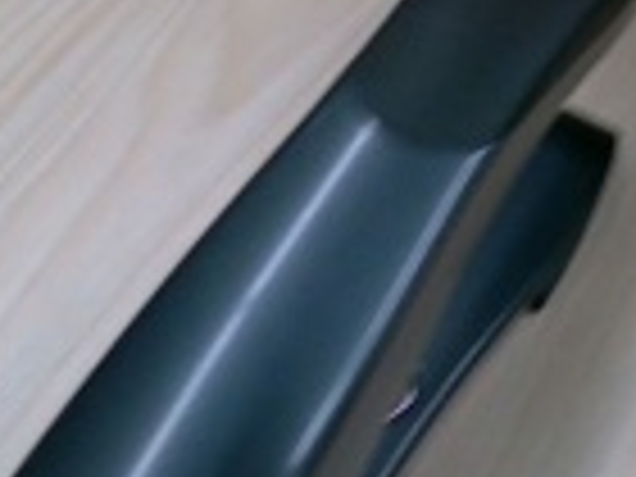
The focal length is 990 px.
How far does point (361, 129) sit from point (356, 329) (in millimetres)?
33

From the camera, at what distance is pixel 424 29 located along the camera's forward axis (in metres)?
0.16

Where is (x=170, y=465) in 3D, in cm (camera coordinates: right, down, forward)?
(-1.8, 2.8, 12.4)

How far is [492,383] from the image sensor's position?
23.2 cm

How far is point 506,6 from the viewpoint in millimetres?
163

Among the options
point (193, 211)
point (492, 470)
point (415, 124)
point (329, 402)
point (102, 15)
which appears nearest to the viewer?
point (329, 402)

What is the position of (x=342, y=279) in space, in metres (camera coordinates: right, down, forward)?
(0.004, 0.006, 0.139)

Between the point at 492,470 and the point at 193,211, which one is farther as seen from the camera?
the point at 193,211

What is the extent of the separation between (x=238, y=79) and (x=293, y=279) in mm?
156

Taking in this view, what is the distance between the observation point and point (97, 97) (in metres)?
0.28

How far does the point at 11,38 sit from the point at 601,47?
0.18 meters

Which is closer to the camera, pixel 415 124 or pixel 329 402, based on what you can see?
pixel 329 402

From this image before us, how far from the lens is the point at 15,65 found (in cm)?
28.4

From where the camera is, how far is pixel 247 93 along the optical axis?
281 millimetres

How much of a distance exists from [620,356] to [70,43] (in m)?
0.18

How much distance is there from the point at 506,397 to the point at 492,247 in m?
0.04

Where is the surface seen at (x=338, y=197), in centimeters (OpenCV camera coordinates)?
(0.3, -0.6, 14.5)

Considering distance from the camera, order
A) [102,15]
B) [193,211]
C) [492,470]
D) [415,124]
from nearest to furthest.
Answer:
[415,124], [492,470], [193,211], [102,15]

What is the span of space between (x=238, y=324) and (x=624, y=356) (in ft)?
0.44

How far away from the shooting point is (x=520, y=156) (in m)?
0.16

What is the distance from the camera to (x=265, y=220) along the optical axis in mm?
143

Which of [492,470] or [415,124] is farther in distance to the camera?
[492,470]

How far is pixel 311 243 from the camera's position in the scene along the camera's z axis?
14.1cm
